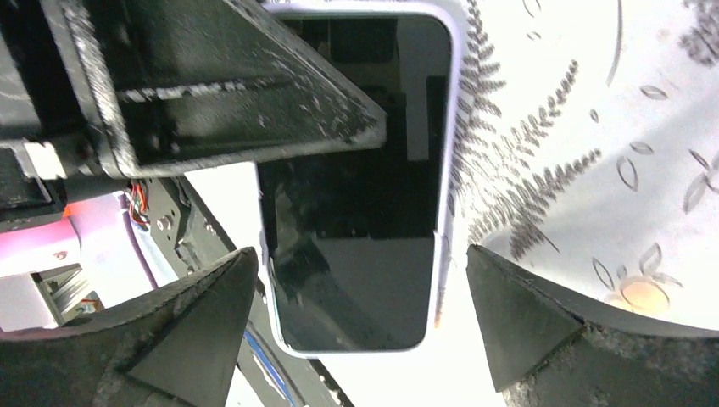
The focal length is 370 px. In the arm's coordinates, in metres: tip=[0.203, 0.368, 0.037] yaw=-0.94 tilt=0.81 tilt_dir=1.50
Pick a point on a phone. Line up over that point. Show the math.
Phone: at (353, 203)
Going straight down, the gripper lands at: (364, 250)
Gap right in the picture ~ -0.003 m
Gap up in the picture ~ 0.021 m
Picture right, in the arm's axes = (cos(yaw), sin(yaw)) = (cos(-0.94), sin(-0.94)) = (0.590, -0.808)
Picture up, in the arm's axes = (-sin(yaw), cos(yaw)) = (0.808, 0.590)
Move = gap right * picture right + gap up * picture up = -0.003 * (0.590, -0.808) + 0.021 * (0.808, 0.590) = (0.015, 0.015) m
Target = tip + move = (0.203, 0.368) + (0.015, 0.015) = (0.218, 0.383) m
Length of the move = sqrt(0.015**2 + 0.015**2) = 0.021 m
Lined up already (within 0.02 m)? 0.021 >= 0.02, so no
